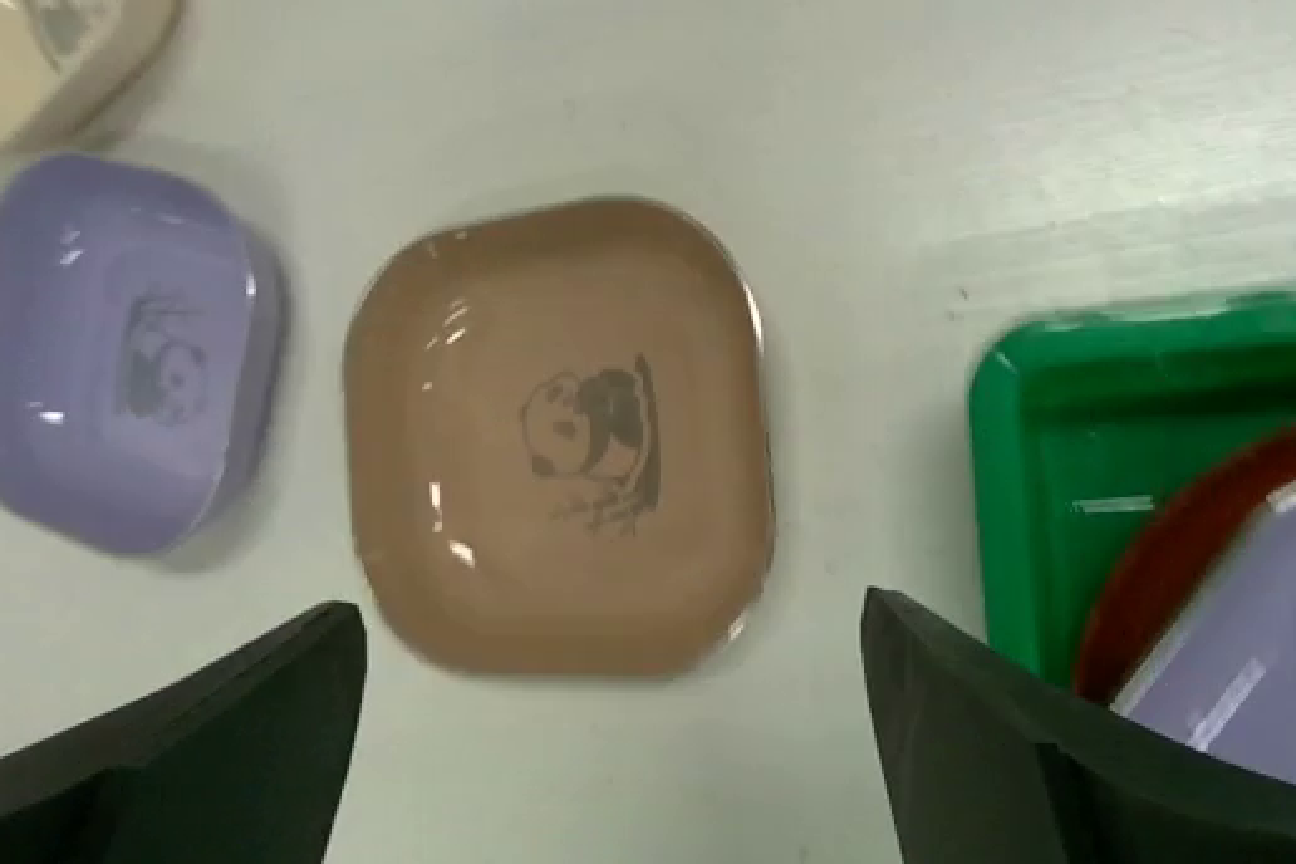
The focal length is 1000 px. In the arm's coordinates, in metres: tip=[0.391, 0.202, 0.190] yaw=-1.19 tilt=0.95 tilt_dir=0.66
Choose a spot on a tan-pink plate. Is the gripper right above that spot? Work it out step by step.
Tan-pink plate: at (561, 435)
Where the gripper would land: (829, 563)
Gap right in the image: about -0.088 m
Gap up in the image: about 0.043 m
Image right, in the arm's axes = (cos(yaw), sin(yaw)) = (cos(-1.19), sin(-1.19)) = (0.372, -0.928)
Image up, in the arm's axes = (-sin(yaw), cos(yaw)) = (0.928, 0.372)
Move = gap right * image right + gap up * image up = -0.088 * (0.372, -0.928) + 0.043 * (0.928, 0.372) = (0.007, 0.098) m
Target = tip + move = (0.391, 0.202) + (0.007, 0.098) = (0.398, 0.300) m
Distance to move = sqrt(0.007^2 + 0.098^2) = 0.098 m
Lined up (within 0.02 m)? 0.098 >= 0.02, so no
